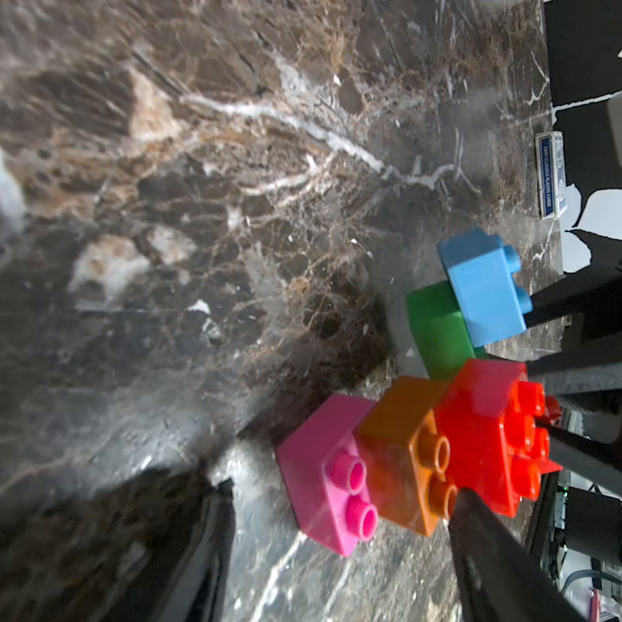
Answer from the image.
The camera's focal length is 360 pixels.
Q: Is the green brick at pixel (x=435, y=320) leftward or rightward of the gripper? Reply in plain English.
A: The lateral correction needed for the green brick at pixel (x=435, y=320) is to the right.
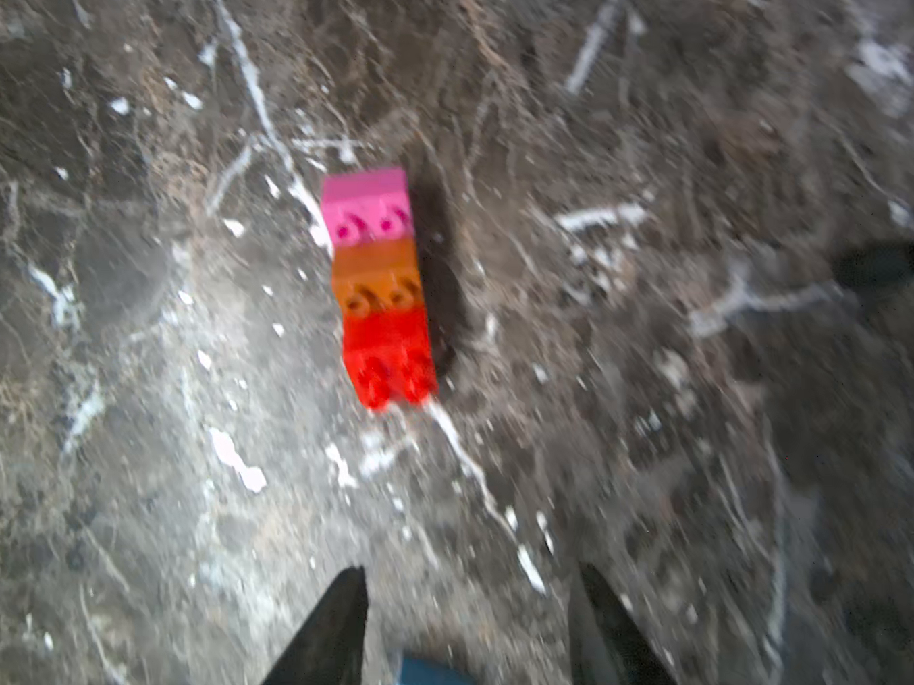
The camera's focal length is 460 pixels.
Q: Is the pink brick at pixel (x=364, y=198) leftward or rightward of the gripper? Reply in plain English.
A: The lateral correction needed for the pink brick at pixel (x=364, y=198) is to the left.
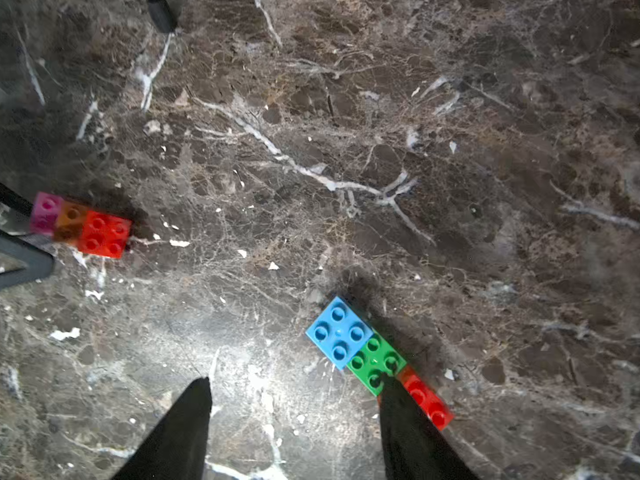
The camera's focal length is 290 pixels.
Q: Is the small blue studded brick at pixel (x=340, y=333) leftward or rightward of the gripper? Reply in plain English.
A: The lateral correction needed for the small blue studded brick at pixel (x=340, y=333) is to the right.
